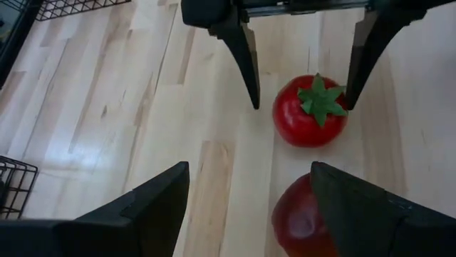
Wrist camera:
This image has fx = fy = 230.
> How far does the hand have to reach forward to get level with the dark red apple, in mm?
Around 45 mm.
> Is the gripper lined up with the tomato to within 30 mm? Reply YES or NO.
NO.
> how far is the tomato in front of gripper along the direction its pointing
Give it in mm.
Around 93 mm.
